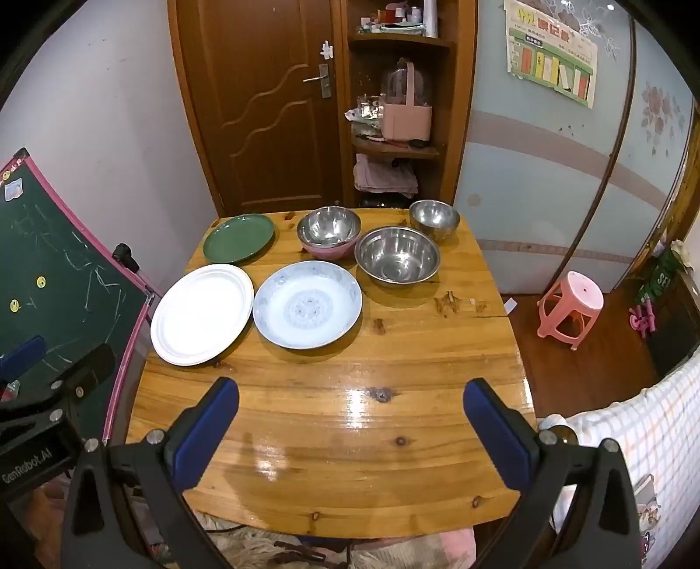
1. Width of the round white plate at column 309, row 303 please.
Somewhere near 17.9 cm.
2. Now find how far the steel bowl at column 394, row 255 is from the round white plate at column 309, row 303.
About 18.6 cm.
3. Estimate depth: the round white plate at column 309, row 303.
I'd say 45.1 cm.
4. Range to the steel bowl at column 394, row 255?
About 50.5 cm from the camera.
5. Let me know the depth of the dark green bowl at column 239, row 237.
The depth is 57.8 cm.
